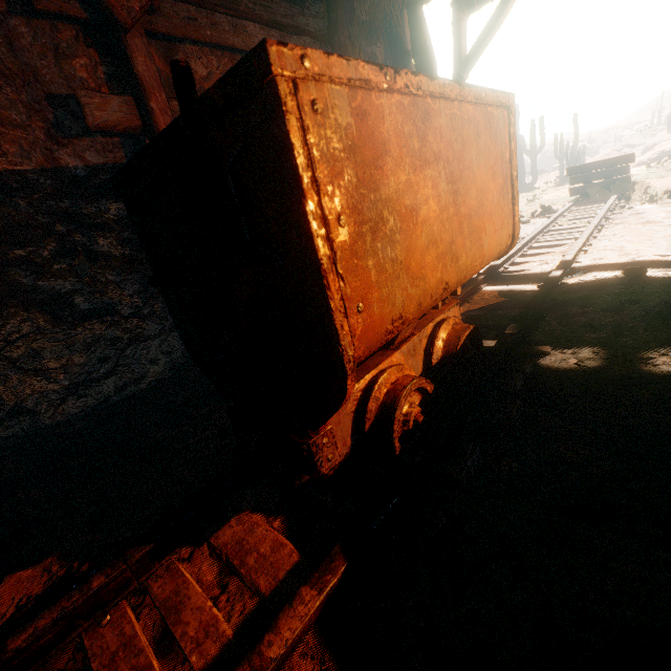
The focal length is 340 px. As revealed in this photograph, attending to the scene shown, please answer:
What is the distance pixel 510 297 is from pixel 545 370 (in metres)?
1.45

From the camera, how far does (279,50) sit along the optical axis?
627mm

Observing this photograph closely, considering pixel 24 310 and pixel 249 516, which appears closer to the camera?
pixel 249 516

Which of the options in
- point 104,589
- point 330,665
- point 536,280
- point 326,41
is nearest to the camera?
point 330,665

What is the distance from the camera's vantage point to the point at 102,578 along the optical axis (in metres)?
1.22

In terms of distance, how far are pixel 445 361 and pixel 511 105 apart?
1220 mm

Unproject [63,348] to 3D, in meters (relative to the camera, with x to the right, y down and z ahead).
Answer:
(-2.45, 0.12, 3.02)

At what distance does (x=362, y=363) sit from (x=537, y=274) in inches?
122

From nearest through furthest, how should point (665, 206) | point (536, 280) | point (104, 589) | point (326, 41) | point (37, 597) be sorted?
point (104, 589) → point (37, 597) → point (536, 280) → point (326, 41) → point (665, 206)

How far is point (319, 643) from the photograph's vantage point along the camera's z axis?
3.08 feet

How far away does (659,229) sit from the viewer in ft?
13.9

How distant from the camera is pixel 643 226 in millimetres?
4461

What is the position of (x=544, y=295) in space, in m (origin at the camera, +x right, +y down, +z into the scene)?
(1.74, -0.34, 2.79)

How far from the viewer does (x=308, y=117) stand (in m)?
0.70

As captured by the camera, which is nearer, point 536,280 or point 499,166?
point 499,166

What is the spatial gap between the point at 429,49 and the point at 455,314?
20.0 ft

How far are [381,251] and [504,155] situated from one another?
1127 mm

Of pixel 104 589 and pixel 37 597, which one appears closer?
pixel 104 589

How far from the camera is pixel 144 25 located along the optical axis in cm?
261

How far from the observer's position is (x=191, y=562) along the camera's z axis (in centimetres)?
133

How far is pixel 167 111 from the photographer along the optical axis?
2.60m

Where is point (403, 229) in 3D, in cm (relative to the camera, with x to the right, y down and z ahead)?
(20, -31, 99)

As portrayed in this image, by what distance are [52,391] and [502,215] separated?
382 cm
